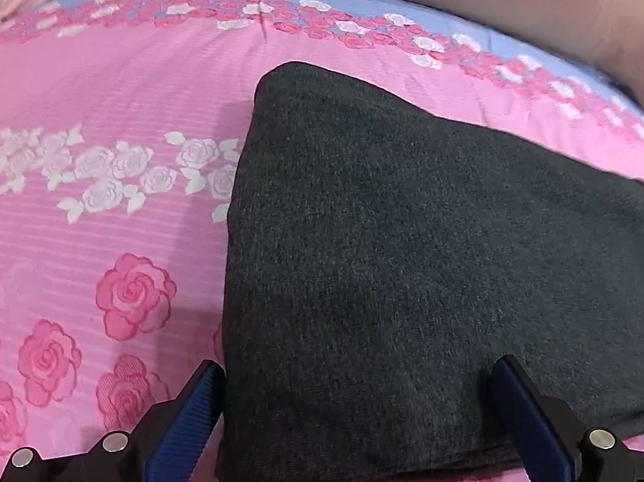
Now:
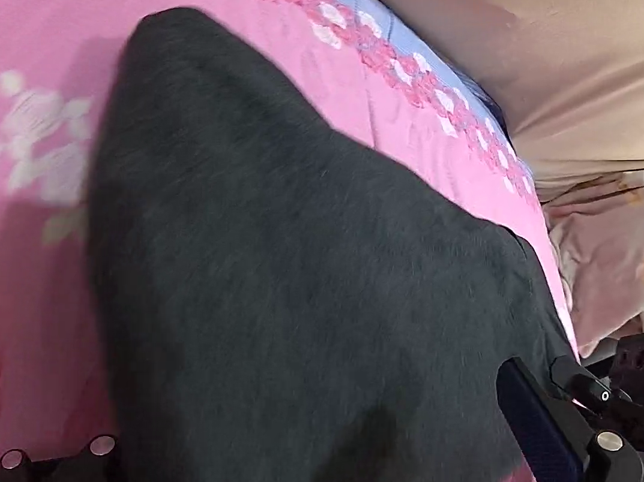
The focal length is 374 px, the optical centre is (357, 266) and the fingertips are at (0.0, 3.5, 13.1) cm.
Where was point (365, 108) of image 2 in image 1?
[475, 108]
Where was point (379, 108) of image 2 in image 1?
[490, 106]
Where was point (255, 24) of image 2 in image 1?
[357, 67]
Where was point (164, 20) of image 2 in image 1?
[273, 75]
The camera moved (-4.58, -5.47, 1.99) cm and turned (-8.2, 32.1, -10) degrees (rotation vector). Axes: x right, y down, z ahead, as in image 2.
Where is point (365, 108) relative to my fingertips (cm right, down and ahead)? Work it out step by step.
Match in image 1: (475, 108)
Lens distortion: too large to triangulate
Depth by eye ~ 28.4 cm
Right of the camera ~ 0.6 cm
Down from the camera ~ -12.8 cm
From the fingertips = (right, down, depth) - fingertips = (0.6, -12.8, 28.4) - (0.0, 3.5, 13.1) = (0.6, -16.3, 15.3) cm
Between the fingers? no
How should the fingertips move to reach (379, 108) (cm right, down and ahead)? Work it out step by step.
Match in image 1: (490, 106)
Lens distortion: too large to triangulate
Depth by eye ~ 30.5 cm
Right of the camera ~ 1.9 cm
Down from the camera ~ -13.8 cm
From the fingertips = (right, down, depth) - fingertips = (1.9, -13.8, 30.5) - (0.0, 3.5, 13.1) = (1.9, -17.3, 17.4) cm
Between the fingers? no
